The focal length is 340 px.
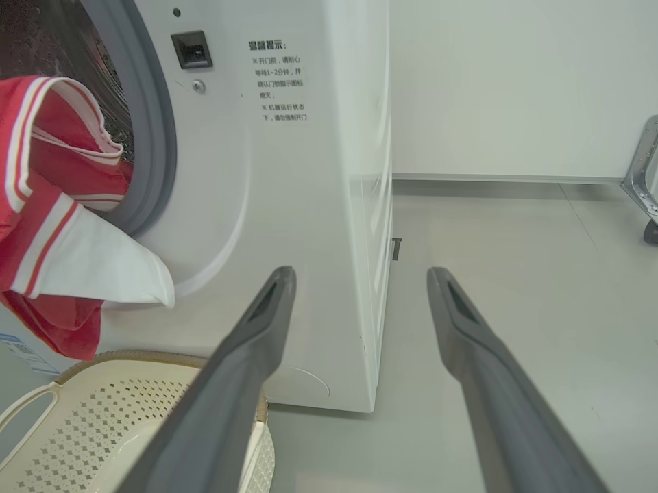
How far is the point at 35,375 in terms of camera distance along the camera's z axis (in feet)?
1.922

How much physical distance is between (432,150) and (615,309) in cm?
50.1

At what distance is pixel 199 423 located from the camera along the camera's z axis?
6.2 cm

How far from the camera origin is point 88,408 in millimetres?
420

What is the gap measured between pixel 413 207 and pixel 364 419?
1.890ft

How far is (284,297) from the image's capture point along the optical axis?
0.100 meters

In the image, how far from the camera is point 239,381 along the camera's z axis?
0.073 meters

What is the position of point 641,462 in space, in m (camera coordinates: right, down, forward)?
(0.392, 0.271, 0.367)

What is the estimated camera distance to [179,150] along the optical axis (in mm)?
269

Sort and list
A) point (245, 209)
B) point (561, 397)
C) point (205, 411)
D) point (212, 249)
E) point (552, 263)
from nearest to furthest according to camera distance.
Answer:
point (205, 411) < point (245, 209) < point (212, 249) < point (561, 397) < point (552, 263)

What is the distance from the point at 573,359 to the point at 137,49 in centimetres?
64.8

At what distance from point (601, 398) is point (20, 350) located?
85.1cm

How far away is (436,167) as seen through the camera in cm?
83.8

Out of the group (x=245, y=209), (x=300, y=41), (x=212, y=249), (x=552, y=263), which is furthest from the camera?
(x=552, y=263)

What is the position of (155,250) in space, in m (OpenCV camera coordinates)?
(-0.169, 0.004, 0.339)

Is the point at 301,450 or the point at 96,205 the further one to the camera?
the point at 301,450

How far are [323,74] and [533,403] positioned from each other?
0.198 metres

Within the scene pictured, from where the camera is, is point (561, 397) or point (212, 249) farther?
point (561, 397)

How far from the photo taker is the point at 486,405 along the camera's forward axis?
0.067 meters

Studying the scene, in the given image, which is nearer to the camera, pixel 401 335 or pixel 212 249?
pixel 212 249

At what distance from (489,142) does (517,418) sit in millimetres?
833

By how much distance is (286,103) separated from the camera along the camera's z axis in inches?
8.50

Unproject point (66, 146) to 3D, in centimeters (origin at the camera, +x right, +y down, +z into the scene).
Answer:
(-21.2, -8.0, 28.5)
